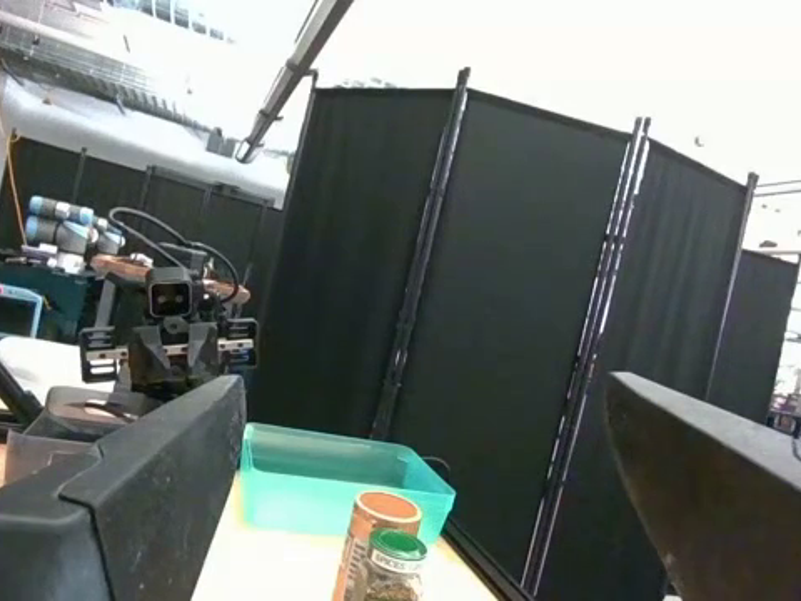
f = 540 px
approach-axis distance from the fingertips to the green-lidded spice jar = 21.4cm.
